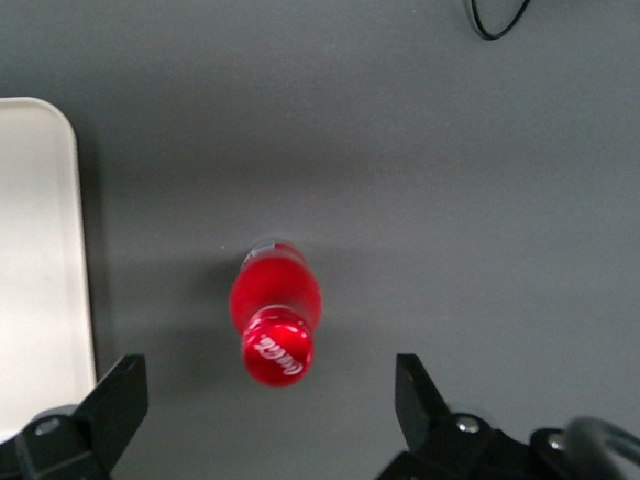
how far forward must the claw go to be level with the cream tray near (2,272)
16.9 cm
Before grasping the cream tray near (2,272), does the gripper need to go left? Write 1 for yes and 0 for no.
1
